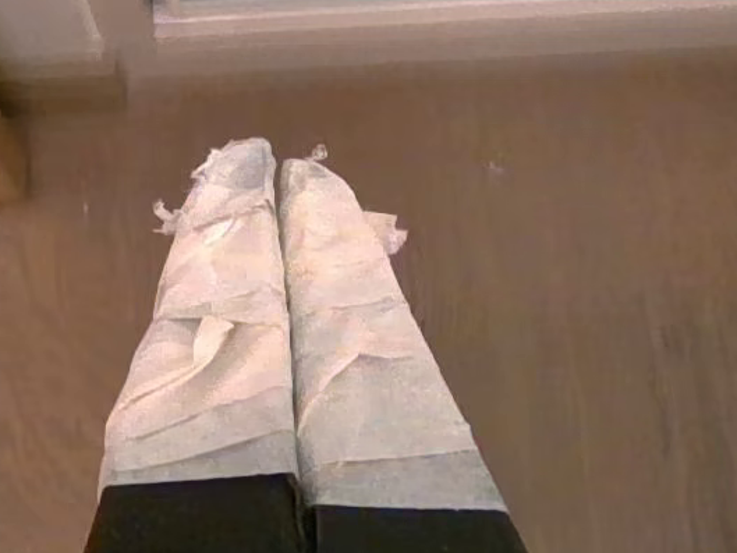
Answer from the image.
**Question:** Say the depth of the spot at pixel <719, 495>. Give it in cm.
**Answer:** About 69.9 cm

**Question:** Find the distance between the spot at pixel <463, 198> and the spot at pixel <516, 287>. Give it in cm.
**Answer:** About 8.4 cm

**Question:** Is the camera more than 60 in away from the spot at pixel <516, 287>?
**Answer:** No

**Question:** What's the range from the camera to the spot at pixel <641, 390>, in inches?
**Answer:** About 28.4 in

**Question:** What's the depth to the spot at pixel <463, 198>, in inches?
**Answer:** About 30.1 in

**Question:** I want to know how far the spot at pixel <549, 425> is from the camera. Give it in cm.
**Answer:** About 70.6 cm

